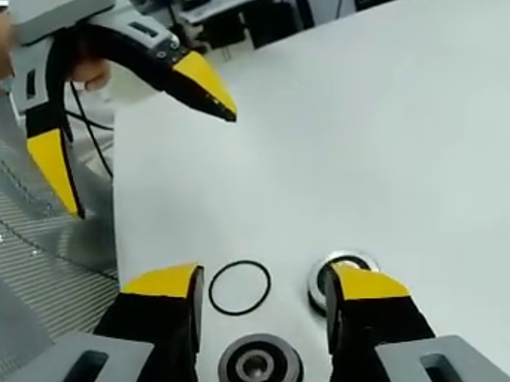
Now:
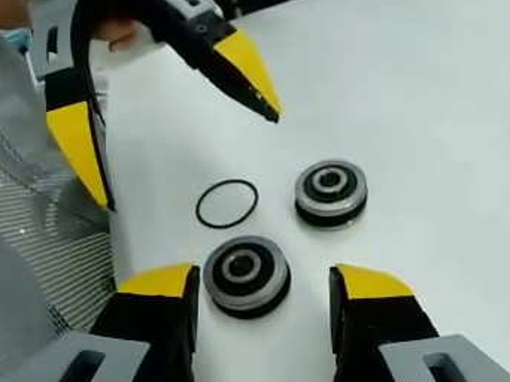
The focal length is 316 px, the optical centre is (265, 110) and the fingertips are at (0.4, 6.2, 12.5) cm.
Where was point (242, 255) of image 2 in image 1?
[255, 355]
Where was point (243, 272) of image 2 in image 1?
[257, 373]
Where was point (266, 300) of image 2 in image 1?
out of view
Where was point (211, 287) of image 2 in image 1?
out of view
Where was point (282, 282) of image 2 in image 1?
[295, 377]
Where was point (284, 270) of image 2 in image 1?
[296, 365]
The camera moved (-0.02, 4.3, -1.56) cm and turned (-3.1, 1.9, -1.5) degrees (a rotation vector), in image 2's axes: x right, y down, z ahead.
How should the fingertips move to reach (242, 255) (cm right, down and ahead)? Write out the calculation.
Match in image 1: (255, 355)
Lens distortion: too large to triangulate
Depth ≈ 14.3 cm
Right of the camera ≈ -1.1 cm
Down from the camera ≈ 7.1 cm
From the fingertips = (right, down, depth) - fingertips = (-1.1, 7.1, 14.3) - (0.4, 6.2, 12.5) = (-1.5, 0.9, 1.8) cm
Between the fingers? no
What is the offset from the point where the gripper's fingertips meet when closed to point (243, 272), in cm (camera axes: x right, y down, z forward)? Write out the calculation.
Match in image 1: (257, 373)
Lens distortion: too large to triangulate
Depth ≈ 13.4 cm
Right of the camera ≈ -1.0 cm
Down from the camera ≈ 7.6 cm
From the fingertips = (right, down, depth) - fingertips = (-1.0, 7.6, 13.4) - (0.4, 6.2, 12.5) = (-1.4, 1.4, 0.9) cm
Between the fingers? maybe
